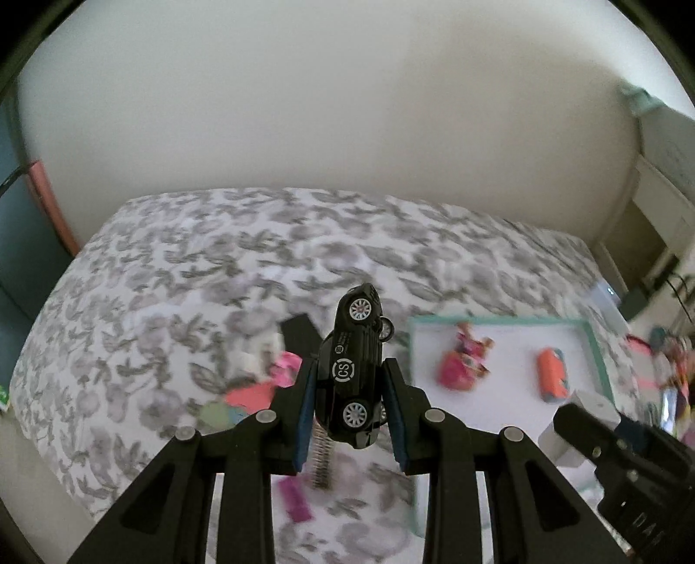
Input: Tell me how far into the scene the point at [503, 326] sits, measured from the camera.
Output: 29.4 centimeters.
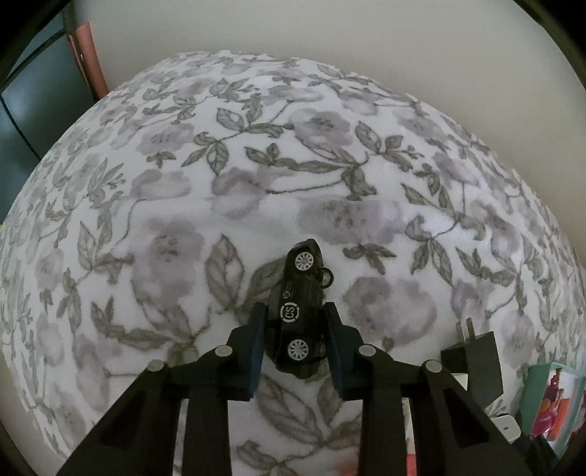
Input: Tell me how far into the scene the point at [256, 419] sits, measured from the camera.
Output: 10.3 centimeters.
